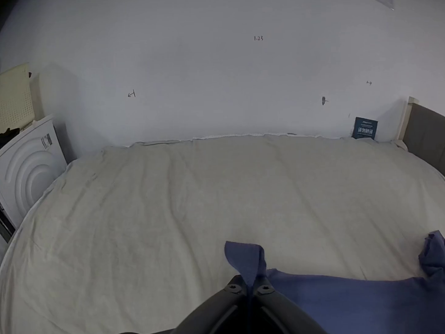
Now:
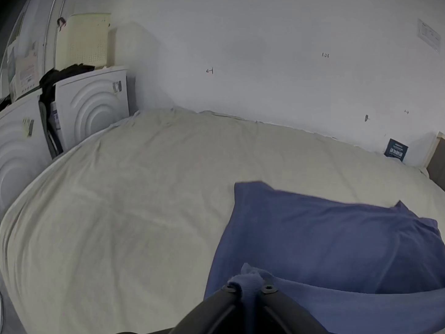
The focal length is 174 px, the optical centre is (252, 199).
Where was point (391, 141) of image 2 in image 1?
[358, 119]
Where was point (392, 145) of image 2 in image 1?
[360, 124]
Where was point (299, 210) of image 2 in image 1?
hidden
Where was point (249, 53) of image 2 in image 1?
[168, 61]
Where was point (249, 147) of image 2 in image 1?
[172, 191]
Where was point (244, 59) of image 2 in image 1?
[164, 69]
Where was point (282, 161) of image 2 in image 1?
[216, 203]
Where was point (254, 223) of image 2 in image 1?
out of view
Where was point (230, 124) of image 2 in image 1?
[158, 155]
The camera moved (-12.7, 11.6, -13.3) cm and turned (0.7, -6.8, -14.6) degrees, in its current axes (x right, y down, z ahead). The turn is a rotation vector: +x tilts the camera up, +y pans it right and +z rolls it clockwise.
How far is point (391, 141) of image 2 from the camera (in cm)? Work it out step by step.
Same point in image 1: (358, 119)
Lens distortion: too large to triangulate
Depth ≈ 86.1 cm
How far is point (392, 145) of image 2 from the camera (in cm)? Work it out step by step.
Same point in image 1: (360, 124)
Lens distortion: too large to triangulate
Depth ≈ 87.6 cm
